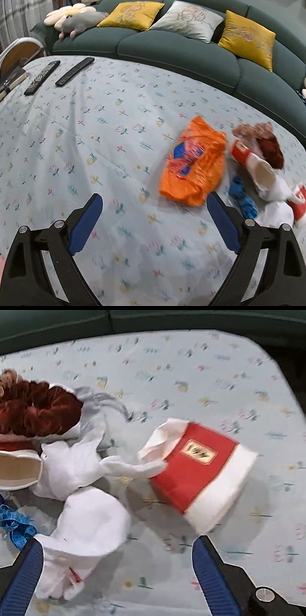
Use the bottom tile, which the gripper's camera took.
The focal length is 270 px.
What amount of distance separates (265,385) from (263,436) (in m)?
0.086

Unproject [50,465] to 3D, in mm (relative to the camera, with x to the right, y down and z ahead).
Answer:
(-86, 2, 213)

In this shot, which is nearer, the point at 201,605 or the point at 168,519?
the point at 201,605

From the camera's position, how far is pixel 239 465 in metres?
0.208

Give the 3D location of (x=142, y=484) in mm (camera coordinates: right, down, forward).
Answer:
(-9, 19, 245)

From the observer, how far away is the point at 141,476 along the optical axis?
0.667ft

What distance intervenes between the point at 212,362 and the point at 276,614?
32.6 centimetres

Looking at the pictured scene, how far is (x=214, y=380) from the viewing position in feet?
1.035

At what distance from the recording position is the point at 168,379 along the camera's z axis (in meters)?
0.318

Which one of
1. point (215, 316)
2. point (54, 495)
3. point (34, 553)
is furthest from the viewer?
point (215, 316)

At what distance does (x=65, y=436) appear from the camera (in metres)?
0.236

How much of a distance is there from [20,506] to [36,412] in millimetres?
94

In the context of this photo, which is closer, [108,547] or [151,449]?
[108,547]

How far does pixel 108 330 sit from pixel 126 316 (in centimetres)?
7.6

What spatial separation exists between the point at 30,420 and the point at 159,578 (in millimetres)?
172

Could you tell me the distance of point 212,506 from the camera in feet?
0.630

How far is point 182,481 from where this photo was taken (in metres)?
0.209

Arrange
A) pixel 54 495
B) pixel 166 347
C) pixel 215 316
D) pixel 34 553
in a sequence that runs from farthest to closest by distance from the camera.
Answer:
pixel 215 316
pixel 166 347
pixel 54 495
pixel 34 553

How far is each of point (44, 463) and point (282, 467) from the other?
227mm

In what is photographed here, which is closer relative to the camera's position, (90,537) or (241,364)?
(90,537)

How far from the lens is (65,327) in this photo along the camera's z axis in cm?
67.6

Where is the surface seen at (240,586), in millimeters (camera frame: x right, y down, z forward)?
(32, 42, 82)

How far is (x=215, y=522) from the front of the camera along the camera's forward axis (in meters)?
0.198
